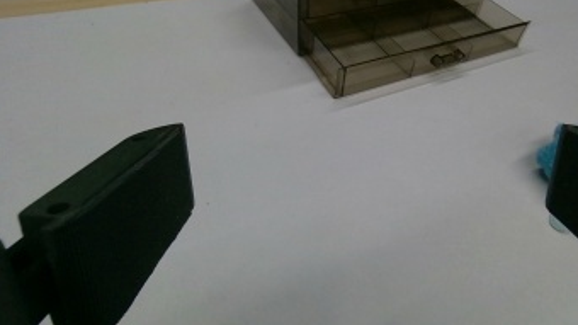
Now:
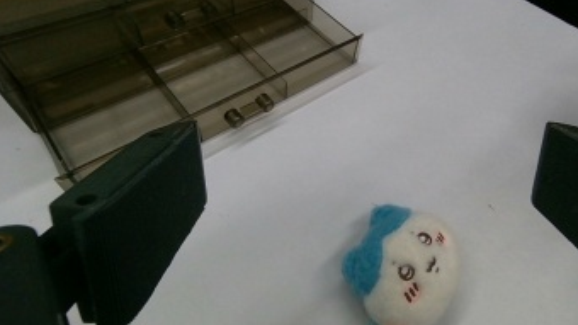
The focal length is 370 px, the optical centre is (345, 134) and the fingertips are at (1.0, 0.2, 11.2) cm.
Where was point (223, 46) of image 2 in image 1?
[416, 22]
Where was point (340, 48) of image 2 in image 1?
[510, 29]
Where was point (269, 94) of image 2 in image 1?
[462, 50]
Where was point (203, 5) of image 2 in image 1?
out of view
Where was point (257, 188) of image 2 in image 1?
[456, 109]
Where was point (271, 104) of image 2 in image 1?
[461, 59]
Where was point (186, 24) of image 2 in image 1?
out of view
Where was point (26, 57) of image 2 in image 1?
out of view
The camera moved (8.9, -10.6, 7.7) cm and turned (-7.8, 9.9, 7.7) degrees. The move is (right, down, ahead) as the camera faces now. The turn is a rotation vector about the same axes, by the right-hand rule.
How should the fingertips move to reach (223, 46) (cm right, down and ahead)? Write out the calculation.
Match in image 1: (416, 22)
Lens distortion: small
Corrected for the turn = (416, 22) rotated by (7.8, -9.9, -7.7) degrees = (334, -38)
Parallax in x = 334 - 223 = 111 px
Pixels from centre = 334 - 345 = -11 px
Depth = (focal length · move right - pixels from centre · move ahead) / parallax = (370 · 8.9 - (-11) · 7.7) / 111 = (3293 - (-84.7)) / 111 = 3377.7 / 111 = 30.4 cm
Right of the camera = (x - centre x) · depth / focal length = (223 - 345) · 30.4 / 370 = -10.0 cm
Down from the camera = (y - centre y) · depth / focal length = (46 - 134) · 30.4 / 370 = -7.2 cm
Offset = (right, down, depth) - fingertips = (-10.0, -7.2, 30.4) - (1.0, 0.2, 11.2) = (-11.0, -7.4, 19.2) cm
Between the fingers? no
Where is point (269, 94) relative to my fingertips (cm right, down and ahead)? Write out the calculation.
Match in image 1: (462, 50)
Lens distortion: small
Corrected for the turn = (462, 50) rotated by (7.8, -9.9, -7.7) degrees = (383, -12)
Parallax in x = 383 - 269 = 114 px
Pixels from centre = 383 - 345 = 38 px
Depth = (focal length · move right - pixels from centre · move ahead) / parallax = (370 · 8.9 - 38 · 7.7) / 114 = (3293 - 292.6) / 114 = 3000.4 / 114 = 26.3 cm
Right of the camera = (x - centre x) · depth / focal length = (269 - 345) · 26.3 / 370 = -5.4 cm
Down from the camera = (y - centre y) · depth / focal length = (94 - 134) · 26.3 / 370 = -2.8 cm
Offset = (right, down, depth) - fingertips = (-5.4, -2.8, 26.3) - (1.0, 0.2, 11.2) = (-6.4, -3.0, 15.1) cm
Between the fingers? no
